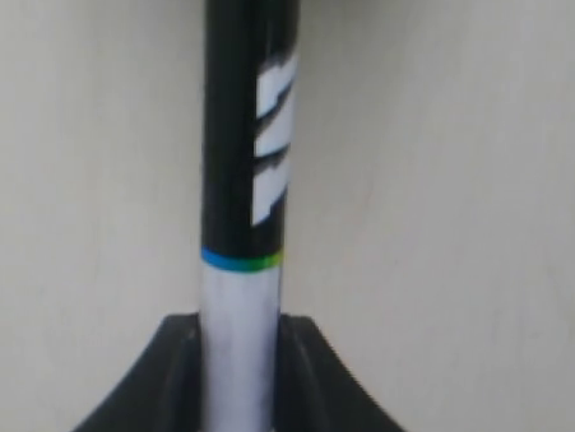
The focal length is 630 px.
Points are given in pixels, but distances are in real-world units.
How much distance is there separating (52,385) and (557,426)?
133mm

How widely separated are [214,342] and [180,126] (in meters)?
0.06

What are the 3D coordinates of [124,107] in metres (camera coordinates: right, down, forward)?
(-0.039, -0.026, 0.147)

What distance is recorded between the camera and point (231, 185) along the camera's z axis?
96mm

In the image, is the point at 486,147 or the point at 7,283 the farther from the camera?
the point at 7,283

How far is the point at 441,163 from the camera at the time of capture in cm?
14.1

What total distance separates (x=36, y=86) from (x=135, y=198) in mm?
36

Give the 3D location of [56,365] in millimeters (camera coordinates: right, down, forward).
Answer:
(-66, 42, 176)

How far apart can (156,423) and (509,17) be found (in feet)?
0.34

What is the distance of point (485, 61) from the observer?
13.3cm

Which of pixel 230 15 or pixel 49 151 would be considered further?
pixel 49 151

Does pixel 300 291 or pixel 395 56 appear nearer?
pixel 395 56

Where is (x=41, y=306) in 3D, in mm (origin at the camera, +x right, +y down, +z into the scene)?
(-68, 25, 170)

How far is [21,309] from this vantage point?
0.562 ft

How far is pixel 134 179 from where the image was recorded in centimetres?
15.3

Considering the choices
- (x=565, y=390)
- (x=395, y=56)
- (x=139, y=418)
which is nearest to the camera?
(x=139, y=418)

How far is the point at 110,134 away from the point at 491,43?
0.09 metres

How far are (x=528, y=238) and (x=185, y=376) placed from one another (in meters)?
0.09

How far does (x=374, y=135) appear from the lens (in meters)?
0.14

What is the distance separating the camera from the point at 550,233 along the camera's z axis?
0.469 ft

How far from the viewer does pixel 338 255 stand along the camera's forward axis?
152 millimetres

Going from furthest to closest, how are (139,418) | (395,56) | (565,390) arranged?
(565,390), (395,56), (139,418)

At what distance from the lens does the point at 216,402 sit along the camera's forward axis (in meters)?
0.11
